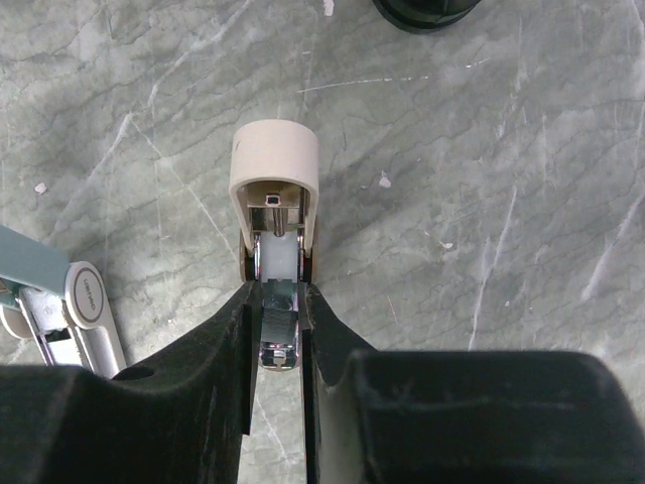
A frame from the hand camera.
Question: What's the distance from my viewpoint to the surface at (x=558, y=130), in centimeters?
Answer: The surface at (x=558, y=130) sits about 17.2 cm away.

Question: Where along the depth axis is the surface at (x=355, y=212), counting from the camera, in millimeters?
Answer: Depth: 174 mm.

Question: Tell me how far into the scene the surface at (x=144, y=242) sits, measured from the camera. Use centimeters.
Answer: It's about 17.1 cm away.

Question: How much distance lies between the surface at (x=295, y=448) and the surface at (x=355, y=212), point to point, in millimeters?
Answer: Just about 110 mm.

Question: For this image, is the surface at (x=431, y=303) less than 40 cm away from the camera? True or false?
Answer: True.

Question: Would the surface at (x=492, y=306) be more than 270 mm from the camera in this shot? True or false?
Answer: False.

